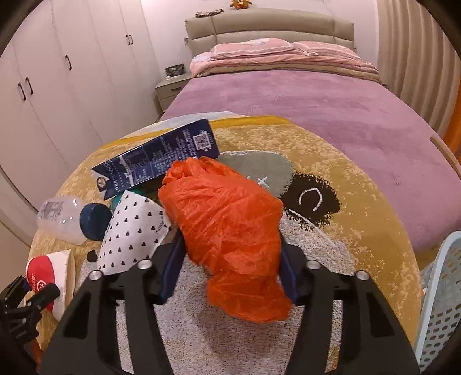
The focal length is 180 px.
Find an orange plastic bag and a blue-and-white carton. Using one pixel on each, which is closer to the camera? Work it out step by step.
Orange plastic bag: at (228, 218), depth ≈ 9.0 cm
Blue-and-white carton: at (146, 161), depth ≈ 15.1 cm
Depths: 9.0 < 15.1
Closer: orange plastic bag
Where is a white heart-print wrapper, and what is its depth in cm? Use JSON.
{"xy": [140, 224], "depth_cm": 12.1}
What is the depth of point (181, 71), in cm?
179.7
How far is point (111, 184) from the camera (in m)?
0.151
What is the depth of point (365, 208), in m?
0.129
